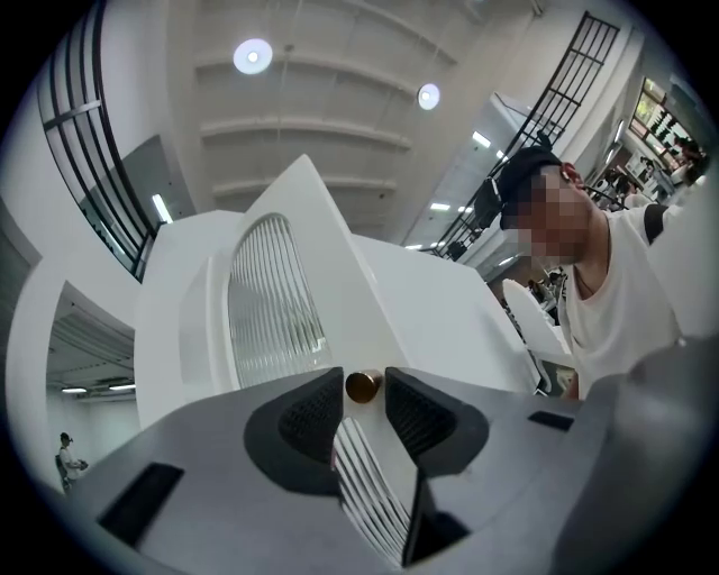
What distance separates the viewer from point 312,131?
121.33 inches

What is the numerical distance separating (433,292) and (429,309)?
250 mm

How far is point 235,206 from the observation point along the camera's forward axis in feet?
11.805

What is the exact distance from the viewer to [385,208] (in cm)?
562.6

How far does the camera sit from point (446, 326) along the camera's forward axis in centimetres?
139.6

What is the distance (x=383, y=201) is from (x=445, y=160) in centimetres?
234.0

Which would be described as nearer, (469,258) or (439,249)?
(469,258)

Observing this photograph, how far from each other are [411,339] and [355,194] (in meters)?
4.885

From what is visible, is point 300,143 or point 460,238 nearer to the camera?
point 300,143

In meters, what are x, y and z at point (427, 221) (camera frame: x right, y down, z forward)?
(2.324, -2.211, 5.545)

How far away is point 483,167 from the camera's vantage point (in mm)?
4041

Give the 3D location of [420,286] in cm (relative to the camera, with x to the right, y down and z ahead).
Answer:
(58.6, 2.4, 162.0)

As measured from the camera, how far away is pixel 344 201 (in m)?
4.902

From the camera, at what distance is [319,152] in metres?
3.582

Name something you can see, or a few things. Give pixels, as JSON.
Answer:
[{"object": "brass knob", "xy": [363, 386]}]

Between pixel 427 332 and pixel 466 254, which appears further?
pixel 466 254

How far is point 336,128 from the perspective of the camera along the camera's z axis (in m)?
3.188

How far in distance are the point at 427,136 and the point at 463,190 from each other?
2.079 metres
